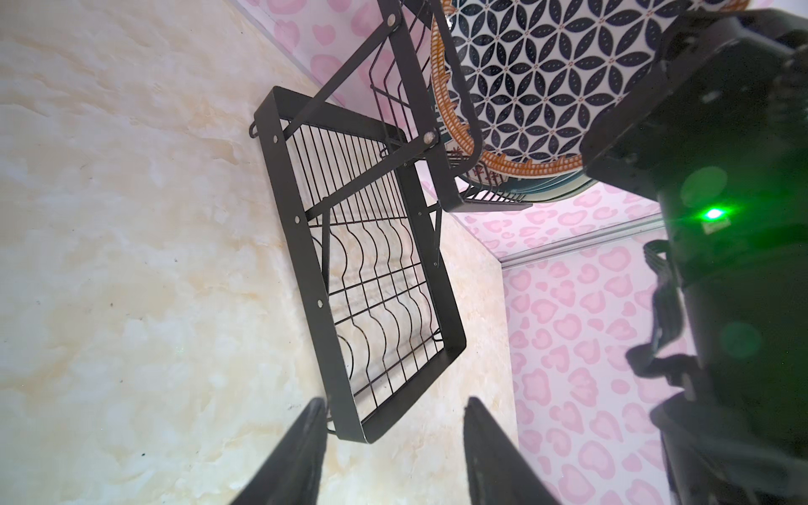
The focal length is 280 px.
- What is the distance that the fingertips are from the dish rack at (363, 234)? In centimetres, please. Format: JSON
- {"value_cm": 39.4}
